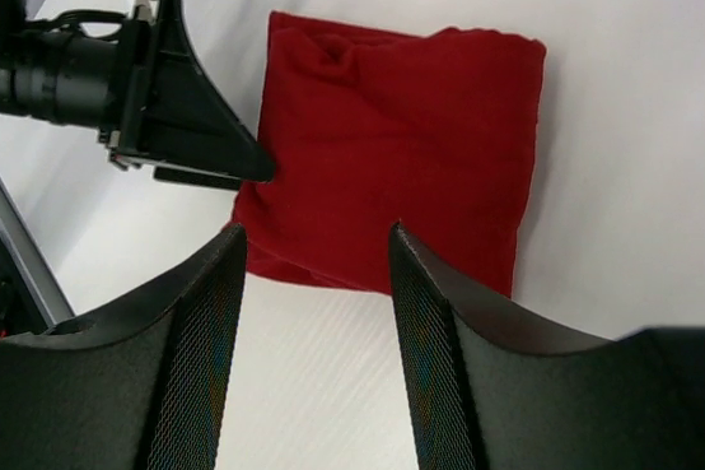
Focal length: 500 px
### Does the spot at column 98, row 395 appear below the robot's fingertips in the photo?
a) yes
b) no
a)

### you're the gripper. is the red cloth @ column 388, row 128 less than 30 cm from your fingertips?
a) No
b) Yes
b)

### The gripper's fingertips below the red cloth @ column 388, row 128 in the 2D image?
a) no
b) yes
b)

